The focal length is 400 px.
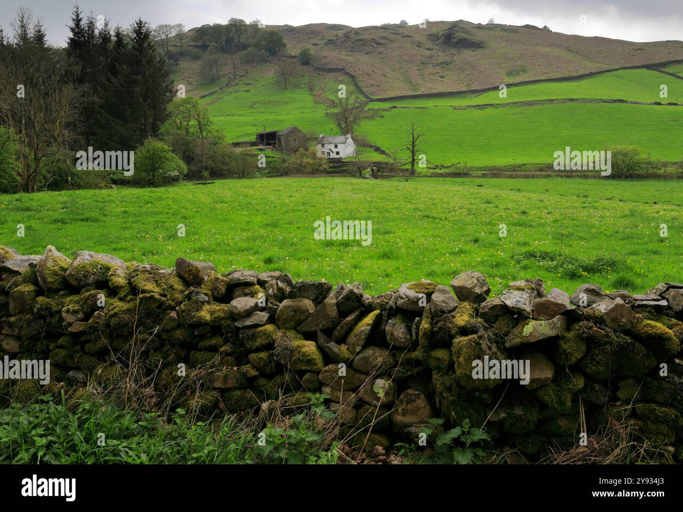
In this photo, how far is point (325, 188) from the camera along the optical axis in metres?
33.6

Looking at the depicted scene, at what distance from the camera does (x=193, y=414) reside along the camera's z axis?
4.54 metres

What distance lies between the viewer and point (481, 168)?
62.3 m

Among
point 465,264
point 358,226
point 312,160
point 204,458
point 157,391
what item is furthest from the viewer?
point 312,160

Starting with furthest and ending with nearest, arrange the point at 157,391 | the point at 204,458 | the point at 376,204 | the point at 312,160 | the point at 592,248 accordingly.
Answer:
1. the point at 312,160
2. the point at 376,204
3. the point at 592,248
4. the point at 157,391
5. the point at 204,458

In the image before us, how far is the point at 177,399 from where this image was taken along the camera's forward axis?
15.8ft

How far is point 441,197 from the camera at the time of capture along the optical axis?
26.5 m

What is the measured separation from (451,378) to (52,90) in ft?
164

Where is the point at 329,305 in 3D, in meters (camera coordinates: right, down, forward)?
(-0.14, 0.61, 4.92)

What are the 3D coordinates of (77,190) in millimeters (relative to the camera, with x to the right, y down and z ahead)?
(-15806, -3897, 24023)

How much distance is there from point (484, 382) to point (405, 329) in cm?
101

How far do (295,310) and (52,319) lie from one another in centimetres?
347

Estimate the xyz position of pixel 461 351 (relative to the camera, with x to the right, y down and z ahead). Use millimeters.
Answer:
(1193, 950, 3976)

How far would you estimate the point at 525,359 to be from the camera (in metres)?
3.98

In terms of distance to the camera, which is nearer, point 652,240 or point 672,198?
point 652,240

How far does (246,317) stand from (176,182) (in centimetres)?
4324

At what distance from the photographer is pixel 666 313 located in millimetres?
4351

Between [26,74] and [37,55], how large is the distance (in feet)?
19.5

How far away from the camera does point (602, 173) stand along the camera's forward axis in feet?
165

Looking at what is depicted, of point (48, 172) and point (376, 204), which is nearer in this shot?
point (376, 204)

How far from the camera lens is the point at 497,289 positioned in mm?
8309

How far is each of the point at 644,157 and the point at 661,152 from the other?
1562 cm
